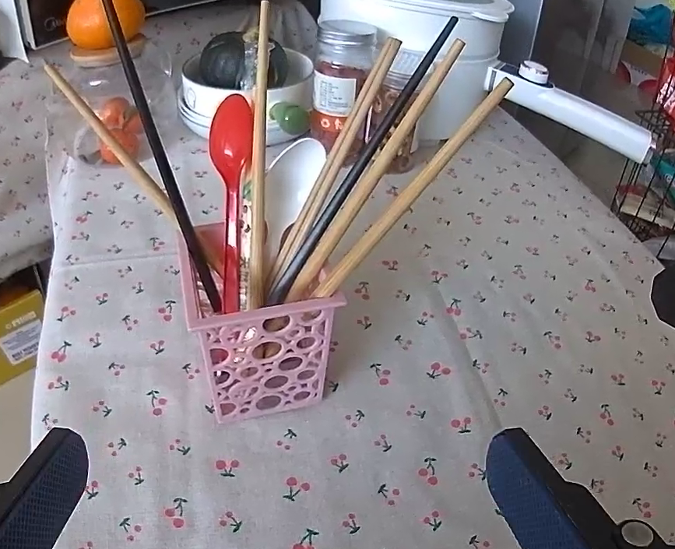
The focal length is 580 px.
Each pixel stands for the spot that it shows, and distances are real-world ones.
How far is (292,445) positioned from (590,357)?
248 mm

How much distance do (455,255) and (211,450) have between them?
0.268 m

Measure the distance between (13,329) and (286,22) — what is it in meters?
0.654

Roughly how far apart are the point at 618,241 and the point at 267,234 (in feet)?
1.348

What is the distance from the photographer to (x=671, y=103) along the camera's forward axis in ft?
1.606

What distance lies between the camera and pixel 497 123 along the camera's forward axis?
0.628 m

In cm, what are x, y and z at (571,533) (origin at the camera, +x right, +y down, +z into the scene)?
(3.9, 4.1, 6.3)

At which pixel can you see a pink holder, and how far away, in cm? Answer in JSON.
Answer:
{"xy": [266, 358], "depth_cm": 25.3}

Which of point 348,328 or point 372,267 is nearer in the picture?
point 348,328

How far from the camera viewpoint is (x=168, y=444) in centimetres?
26.9

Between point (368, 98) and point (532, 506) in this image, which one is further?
point (368, 98)

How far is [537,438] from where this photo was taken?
0.963ft

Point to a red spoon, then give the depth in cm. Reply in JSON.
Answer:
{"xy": [231, 160], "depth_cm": 25.0}

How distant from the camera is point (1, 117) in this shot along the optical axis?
48.0cm

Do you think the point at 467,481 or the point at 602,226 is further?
the point at 602,226

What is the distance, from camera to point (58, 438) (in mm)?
80

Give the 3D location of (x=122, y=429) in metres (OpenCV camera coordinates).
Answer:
(-0.135, 0.098, 0.270)

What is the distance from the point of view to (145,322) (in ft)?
1.089

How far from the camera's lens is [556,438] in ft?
0.966
